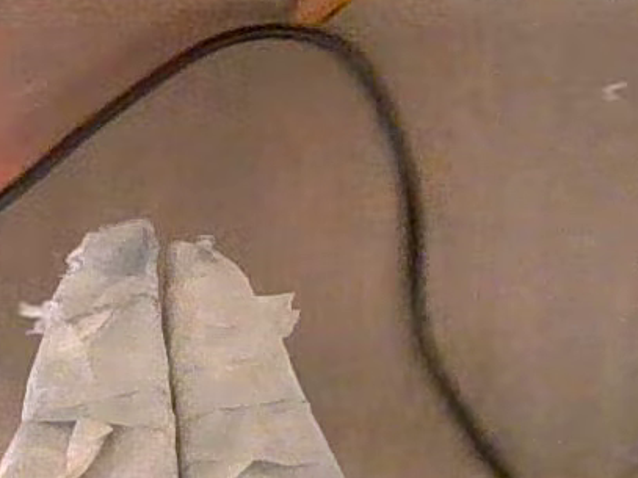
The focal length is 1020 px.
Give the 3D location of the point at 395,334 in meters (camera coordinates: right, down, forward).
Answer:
(0.041, 0.056, 0.621)

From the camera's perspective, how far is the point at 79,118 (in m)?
0.587

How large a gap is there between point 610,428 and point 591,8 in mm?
241

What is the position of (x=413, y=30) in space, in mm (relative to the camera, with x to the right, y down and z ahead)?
(49, -119, 624)

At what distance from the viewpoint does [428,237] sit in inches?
24.62

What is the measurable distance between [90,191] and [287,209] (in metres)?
0.115

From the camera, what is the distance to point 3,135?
58.0 cm

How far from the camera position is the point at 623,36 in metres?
0.647

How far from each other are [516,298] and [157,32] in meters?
0.259

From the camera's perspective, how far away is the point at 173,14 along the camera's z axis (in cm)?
59.6

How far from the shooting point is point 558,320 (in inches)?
25.22

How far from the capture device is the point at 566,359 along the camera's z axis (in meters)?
0.642

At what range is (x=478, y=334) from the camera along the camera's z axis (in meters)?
0.631

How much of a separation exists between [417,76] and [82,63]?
193 mm

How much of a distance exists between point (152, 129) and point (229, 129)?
0.145 ft

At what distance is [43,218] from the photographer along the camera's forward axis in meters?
0.582

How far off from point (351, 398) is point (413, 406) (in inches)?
1.41

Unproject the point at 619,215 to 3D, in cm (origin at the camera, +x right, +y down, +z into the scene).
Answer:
(16.5, -1.2, 64.7)
